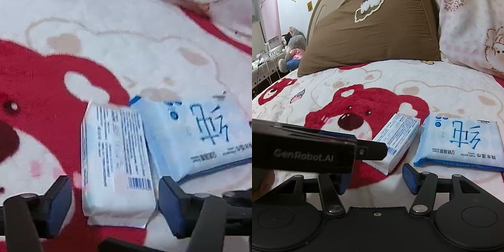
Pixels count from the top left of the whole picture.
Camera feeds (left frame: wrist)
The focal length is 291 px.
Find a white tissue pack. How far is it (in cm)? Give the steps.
Position in the image: (115, 162)
Edges: (81, 166), (149, 164)
Apparent size = √((149 − 81)² + (166 − 164)²) = 68 px
True size ≈ 4.5 cm
Depth = focal length × true size ÷ apparent size = 291 × 4.5 ÷ 68 = 19.3 cm
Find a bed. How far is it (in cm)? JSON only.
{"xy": [32, 3], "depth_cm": 29.5}
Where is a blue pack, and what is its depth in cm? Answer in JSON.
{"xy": [198, 135], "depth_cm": 22.5}
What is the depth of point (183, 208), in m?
0.11
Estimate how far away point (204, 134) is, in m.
0.23
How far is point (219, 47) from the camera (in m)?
0.38
